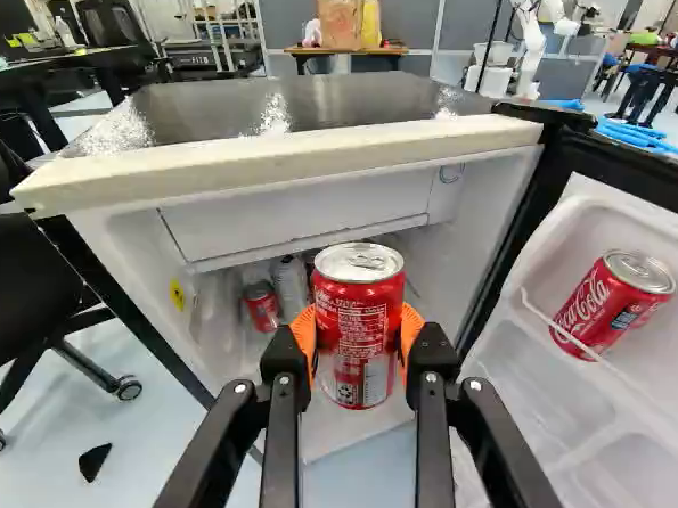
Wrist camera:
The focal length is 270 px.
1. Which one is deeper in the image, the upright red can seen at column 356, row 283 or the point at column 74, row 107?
The point at column 74, row 107.
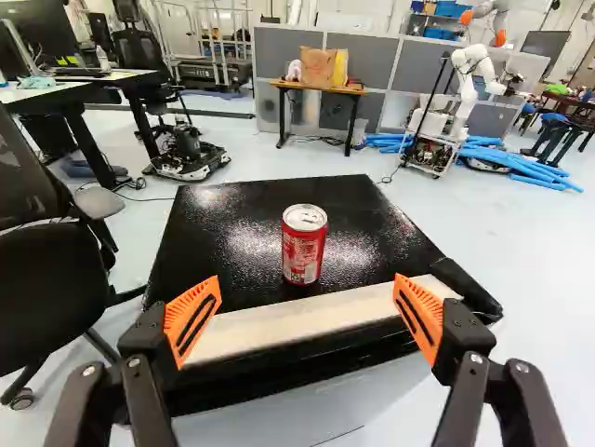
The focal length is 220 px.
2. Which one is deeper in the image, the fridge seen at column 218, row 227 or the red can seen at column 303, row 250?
The fridge.
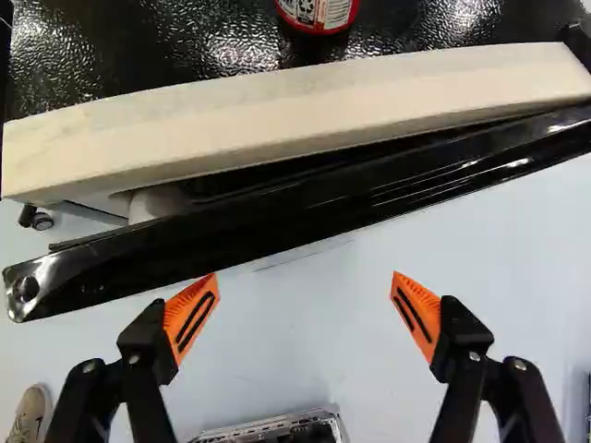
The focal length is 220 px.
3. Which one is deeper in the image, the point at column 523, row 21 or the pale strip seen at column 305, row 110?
The point at column 523, row 21.
